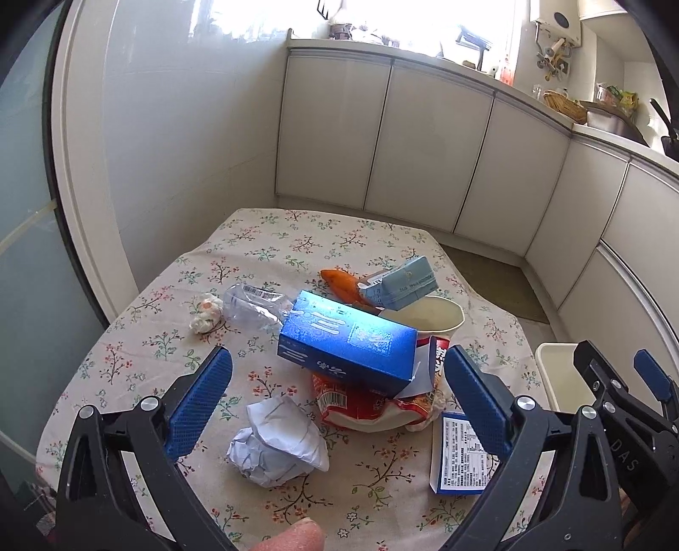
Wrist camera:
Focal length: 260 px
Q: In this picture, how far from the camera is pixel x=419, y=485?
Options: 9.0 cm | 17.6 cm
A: 17.6 cm
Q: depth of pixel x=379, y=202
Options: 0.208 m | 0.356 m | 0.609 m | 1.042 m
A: 1.042 m
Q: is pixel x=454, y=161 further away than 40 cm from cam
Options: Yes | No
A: Yes
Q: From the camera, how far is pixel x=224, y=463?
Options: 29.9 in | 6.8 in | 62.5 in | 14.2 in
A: 6.8 in
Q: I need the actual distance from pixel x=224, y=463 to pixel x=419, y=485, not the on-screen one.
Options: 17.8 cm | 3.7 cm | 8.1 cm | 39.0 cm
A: 17.8 cm
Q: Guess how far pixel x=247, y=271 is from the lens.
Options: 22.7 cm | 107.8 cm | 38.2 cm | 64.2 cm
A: 38.2 cm
